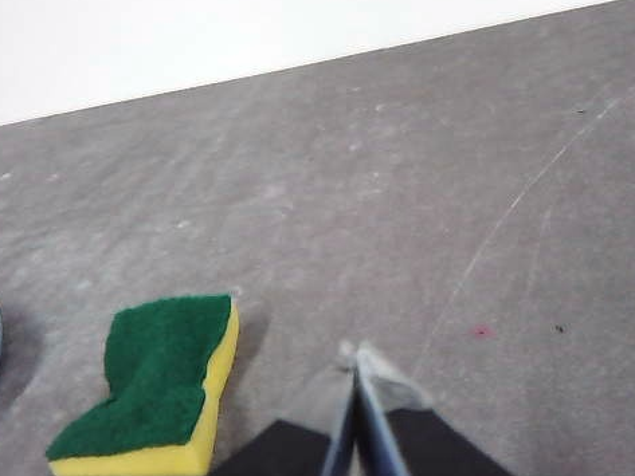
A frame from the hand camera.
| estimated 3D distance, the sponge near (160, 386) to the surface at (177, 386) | 0.8 centimeters |
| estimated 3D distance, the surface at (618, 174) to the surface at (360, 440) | 33.5 centimeters |
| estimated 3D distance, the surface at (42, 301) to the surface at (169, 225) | 10.6 centimeters |
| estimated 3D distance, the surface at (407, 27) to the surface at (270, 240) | 42.1 centimeters |
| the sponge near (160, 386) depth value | 28.3 centimeters |
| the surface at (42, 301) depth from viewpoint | 44.5 centimeters |
